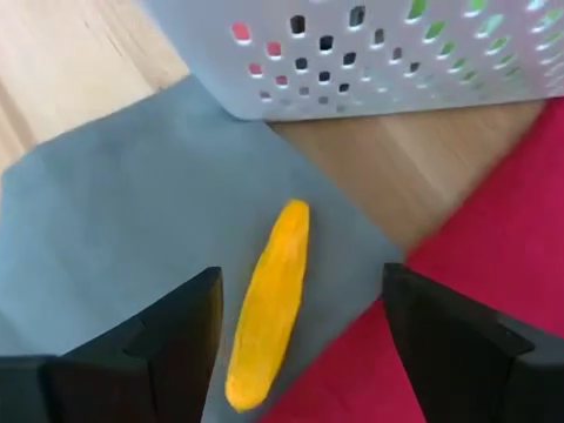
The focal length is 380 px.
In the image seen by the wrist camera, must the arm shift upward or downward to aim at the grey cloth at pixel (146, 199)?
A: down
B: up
B
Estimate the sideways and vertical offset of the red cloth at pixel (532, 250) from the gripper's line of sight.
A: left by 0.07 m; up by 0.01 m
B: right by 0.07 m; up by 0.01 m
B
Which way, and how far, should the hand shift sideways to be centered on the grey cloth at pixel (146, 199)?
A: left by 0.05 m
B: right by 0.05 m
A
